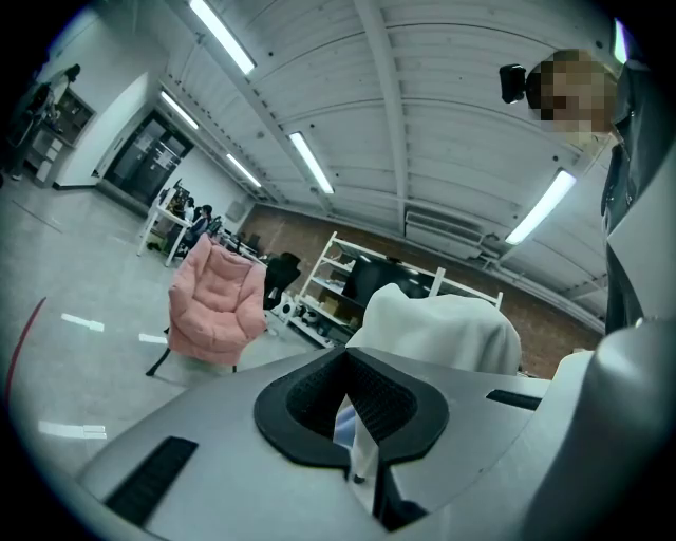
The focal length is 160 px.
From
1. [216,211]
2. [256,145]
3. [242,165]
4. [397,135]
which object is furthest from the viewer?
[216,211]

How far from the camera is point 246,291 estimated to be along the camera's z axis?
116.9 cm

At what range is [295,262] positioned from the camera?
6.947 ft

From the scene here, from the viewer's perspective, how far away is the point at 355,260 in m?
2.653

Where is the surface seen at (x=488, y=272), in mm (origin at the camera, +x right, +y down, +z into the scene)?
(2652, 40, 2317)

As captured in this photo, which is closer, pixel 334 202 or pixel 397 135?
pixel 397 135

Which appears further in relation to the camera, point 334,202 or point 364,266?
point 334,202

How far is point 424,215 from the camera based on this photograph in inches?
93.24

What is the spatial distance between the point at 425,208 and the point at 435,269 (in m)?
1.158

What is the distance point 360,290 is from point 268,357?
1519mm

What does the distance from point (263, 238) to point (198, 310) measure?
4377 mm

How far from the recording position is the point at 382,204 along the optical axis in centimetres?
292.9

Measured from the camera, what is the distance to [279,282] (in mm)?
2054

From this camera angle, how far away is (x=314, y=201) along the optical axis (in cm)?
418.9

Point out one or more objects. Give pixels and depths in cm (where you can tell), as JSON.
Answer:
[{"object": "cloth", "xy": [438, 335]}, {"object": "armchair", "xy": [214, 300], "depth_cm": 98.7}]

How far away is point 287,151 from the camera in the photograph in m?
2.439

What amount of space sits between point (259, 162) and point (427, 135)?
3926 mm

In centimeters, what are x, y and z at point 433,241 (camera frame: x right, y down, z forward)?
(163.1, -51.0, 262.1)
